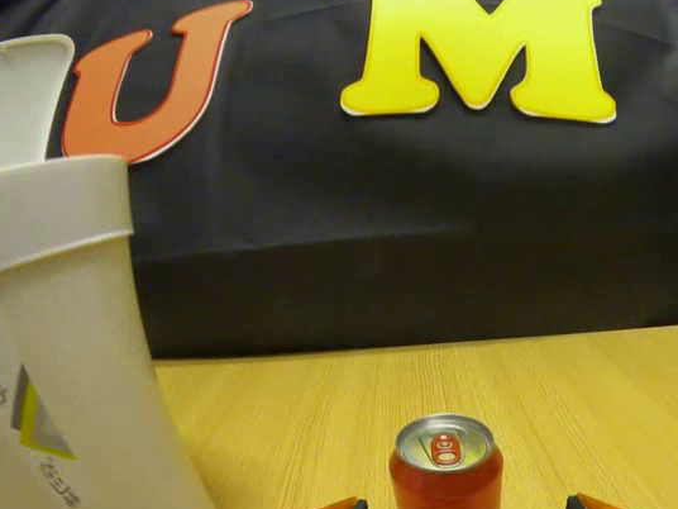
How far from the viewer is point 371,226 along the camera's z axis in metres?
0.466

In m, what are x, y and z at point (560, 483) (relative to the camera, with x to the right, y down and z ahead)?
(0.156, 0.189, 0.218)

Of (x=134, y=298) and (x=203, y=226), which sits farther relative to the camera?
(x=203, y=226)

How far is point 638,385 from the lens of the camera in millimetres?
327

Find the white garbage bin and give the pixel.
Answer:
[8, 385]

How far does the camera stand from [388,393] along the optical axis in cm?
40.7

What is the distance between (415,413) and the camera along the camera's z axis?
359 mm

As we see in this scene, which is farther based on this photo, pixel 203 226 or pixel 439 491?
pixel 203 226

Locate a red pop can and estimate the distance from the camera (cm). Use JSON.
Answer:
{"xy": [447, 495], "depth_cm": 15.0}

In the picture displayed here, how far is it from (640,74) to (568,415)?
0.505 meters

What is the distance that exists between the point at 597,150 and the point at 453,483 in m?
0.452

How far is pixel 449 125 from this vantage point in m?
0.437

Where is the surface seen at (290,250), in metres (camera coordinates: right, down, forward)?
(-0.058, -0.007, 0.482)

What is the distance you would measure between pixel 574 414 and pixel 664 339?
0.847 ft

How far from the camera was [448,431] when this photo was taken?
0.584 feet

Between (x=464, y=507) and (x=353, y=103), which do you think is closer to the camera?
(x=464, y=507)

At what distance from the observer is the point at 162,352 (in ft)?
1.885

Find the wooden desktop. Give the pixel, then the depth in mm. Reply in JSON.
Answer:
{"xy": [653, 423], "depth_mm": 259}

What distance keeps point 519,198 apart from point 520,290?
133mm

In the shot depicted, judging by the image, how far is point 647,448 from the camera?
0.226 metres
